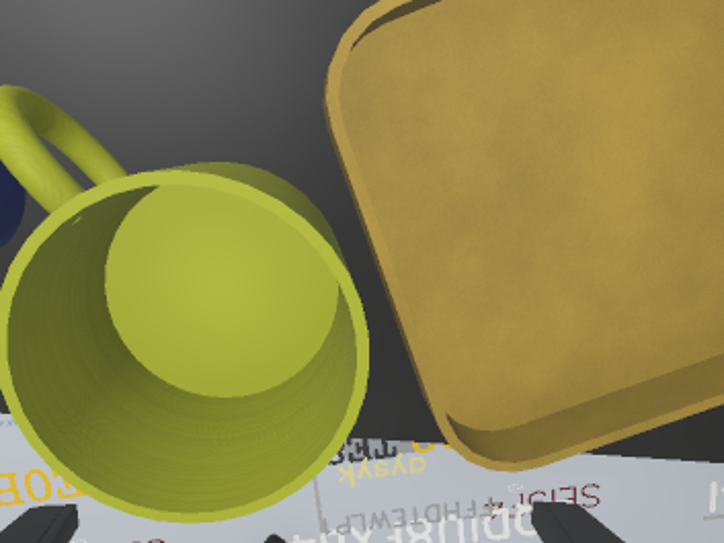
Query: The tray near (604, 175) closer than 17 inches to the lens? Return JSON.
Result: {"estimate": true}
Query: How much distance separates the camera from the spot at pixel (398, 394) (inches)? No need to be exact. Return JSON.
Result: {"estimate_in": 9}
Query: Quick one: depth of the mug near (173, 326) (inches)? No need to be exact. Return JSON.
Result: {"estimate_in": 8}
Query: what depth is the spot at pixel (335, 29) at
(Unit: inches) No need to be exact. Return JSON.
Result: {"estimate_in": 8}
Query: What's the camera's distance to the spot at pixel (665, 85) (inches)? No need to be exact. Return JSON.
Result: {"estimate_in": 8}
Query: Looking at this photo, would you say the spot at pixel (376, 408) is nearer to the camera than the spot at pixel (286, 216)? Return JSON.
Result: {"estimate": false}
